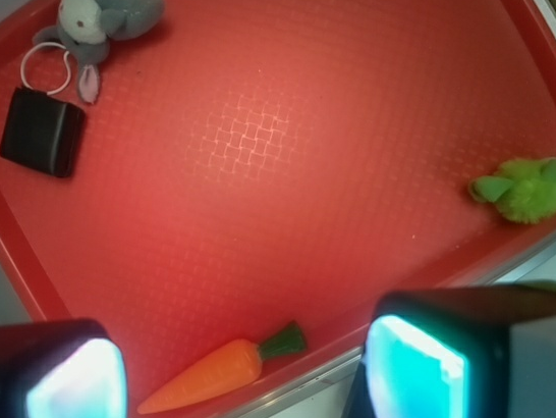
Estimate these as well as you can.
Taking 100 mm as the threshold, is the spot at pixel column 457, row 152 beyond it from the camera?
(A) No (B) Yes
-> (B)
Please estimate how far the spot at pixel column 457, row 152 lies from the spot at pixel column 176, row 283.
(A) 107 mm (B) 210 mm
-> (B)
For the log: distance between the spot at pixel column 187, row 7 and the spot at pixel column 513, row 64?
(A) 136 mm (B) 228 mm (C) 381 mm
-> (B)
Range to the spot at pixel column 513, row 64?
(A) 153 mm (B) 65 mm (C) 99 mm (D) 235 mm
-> (D)
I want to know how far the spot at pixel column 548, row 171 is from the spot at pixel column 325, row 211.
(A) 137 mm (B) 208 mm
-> (A)
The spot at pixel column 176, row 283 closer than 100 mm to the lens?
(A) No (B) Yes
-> (A)
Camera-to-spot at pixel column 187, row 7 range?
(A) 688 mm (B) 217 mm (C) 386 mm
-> (B)
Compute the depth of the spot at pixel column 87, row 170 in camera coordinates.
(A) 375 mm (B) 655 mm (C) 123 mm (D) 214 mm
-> (D)
